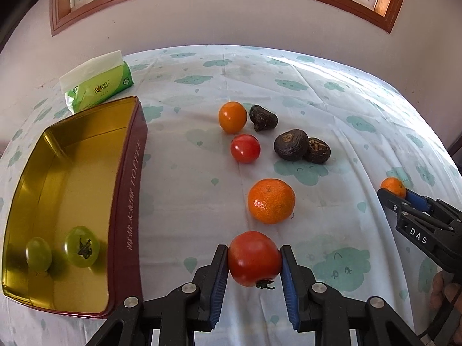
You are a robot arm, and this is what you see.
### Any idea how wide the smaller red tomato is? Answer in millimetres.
~32mm.

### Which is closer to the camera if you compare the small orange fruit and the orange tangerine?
The orange tangerine.

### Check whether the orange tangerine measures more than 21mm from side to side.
Yes.

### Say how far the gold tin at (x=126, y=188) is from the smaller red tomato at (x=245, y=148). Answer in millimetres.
~120mm.

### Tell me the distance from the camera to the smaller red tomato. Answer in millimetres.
~193mm.

